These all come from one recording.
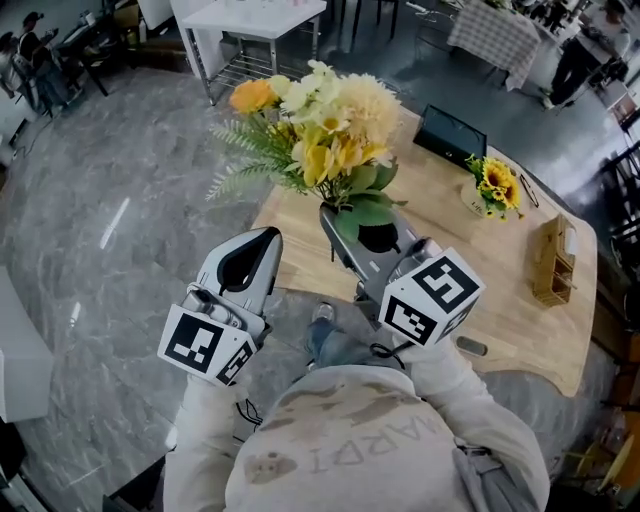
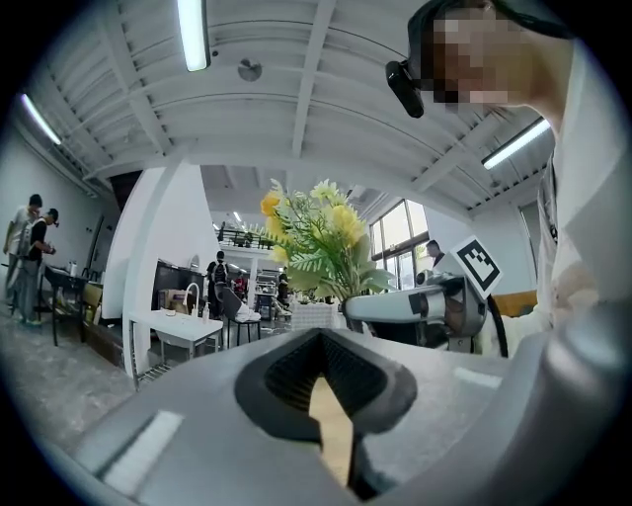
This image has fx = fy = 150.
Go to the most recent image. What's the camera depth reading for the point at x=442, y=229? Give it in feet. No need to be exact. 10
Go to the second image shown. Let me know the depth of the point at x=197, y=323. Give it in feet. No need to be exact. 3
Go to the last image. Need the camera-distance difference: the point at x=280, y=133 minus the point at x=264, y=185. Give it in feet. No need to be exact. -18
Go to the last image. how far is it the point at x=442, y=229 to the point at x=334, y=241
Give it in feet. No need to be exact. 15
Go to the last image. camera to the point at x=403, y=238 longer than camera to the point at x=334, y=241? Yes.
